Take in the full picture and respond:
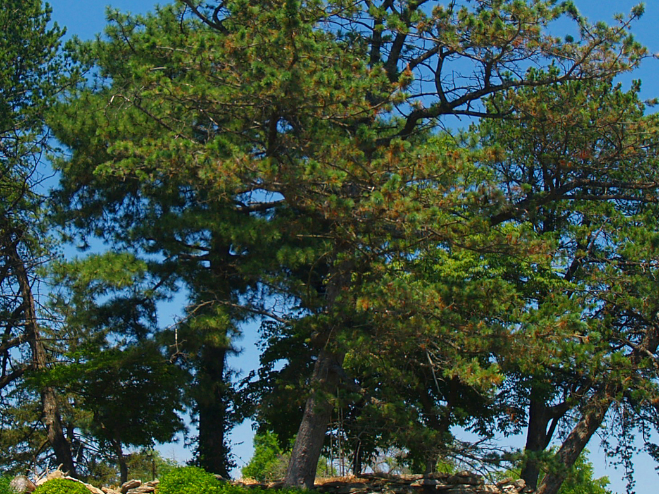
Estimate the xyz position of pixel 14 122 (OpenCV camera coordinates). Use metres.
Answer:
(-8.13, -3.23, 22.56)

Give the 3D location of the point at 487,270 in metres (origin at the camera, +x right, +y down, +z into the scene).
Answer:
(2.60, 0.37, 15.07)

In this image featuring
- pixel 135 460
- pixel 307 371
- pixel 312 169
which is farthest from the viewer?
pixel 135 460

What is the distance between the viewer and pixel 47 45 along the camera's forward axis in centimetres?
2327

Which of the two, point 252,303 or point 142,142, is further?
point 252,303

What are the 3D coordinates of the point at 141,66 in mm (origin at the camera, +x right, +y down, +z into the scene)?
(-3738, -3601, 17440)

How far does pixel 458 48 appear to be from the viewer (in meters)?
15.5

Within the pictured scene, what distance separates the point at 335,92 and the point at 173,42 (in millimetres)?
4850

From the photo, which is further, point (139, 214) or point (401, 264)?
point (139, 214)

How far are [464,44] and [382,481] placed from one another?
28.0ft

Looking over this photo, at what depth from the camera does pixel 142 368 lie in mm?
19683

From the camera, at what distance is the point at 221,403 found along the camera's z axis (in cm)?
2149

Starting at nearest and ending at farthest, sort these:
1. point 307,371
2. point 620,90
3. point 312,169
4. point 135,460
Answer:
point 312,169 → point 620,90 → point 307,371 → point 135,460

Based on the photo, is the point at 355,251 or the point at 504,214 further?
the point at 504,214

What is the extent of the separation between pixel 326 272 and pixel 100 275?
16.1 ft

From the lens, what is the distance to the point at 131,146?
14.9m

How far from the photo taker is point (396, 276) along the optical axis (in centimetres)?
1361

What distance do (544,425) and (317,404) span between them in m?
7.29

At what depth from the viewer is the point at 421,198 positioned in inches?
523

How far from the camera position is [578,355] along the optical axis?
1479cm

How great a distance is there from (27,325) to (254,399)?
689 cm

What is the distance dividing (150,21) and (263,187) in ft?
27.4

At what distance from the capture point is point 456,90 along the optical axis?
56.3ft
